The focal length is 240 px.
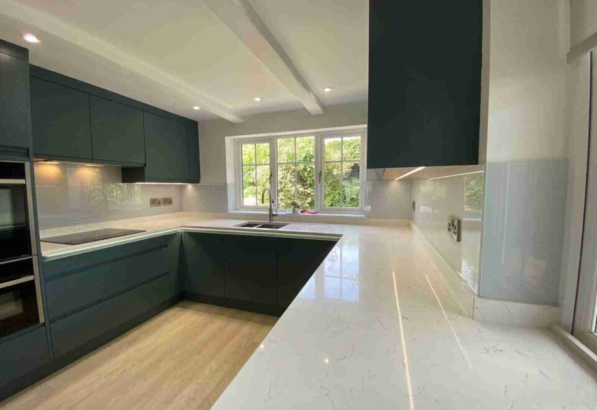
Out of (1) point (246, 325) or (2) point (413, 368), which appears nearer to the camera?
(2) point (413, 368)

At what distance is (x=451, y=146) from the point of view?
77 centimetres

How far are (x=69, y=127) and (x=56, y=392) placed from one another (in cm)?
181

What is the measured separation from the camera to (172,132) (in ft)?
9.06

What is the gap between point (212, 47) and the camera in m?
1.48

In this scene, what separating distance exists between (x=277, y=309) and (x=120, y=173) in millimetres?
2213

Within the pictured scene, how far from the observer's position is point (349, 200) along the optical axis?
2816 mm

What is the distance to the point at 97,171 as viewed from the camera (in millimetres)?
2365

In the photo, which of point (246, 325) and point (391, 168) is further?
point (246, 325)

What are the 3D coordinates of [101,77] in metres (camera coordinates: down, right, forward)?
(-0.98, -1.52, 1.82)

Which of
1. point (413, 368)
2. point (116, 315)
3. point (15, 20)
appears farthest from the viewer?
point (116, 315)

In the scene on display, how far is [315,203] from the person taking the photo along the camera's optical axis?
2910 millimetres

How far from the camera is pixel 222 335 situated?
6.61 ft

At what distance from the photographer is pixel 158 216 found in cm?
300

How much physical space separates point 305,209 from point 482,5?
2344 mm

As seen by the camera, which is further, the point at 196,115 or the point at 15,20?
the point at 196,115

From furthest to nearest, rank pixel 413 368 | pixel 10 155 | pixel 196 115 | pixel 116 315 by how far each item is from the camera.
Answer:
pixel 196 115 > pixel 116 315 > pixel 10 155 > pixel 413 368

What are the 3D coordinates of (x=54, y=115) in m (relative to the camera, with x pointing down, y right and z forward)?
(-0.66, -1.79, 1.74)

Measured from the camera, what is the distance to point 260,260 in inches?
88.7

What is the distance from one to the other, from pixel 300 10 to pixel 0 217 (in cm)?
207

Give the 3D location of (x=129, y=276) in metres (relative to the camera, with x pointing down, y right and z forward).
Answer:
(0.61, -1.43, 2.01)

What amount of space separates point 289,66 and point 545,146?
1381 millimetres

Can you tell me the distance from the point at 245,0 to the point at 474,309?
1.53m
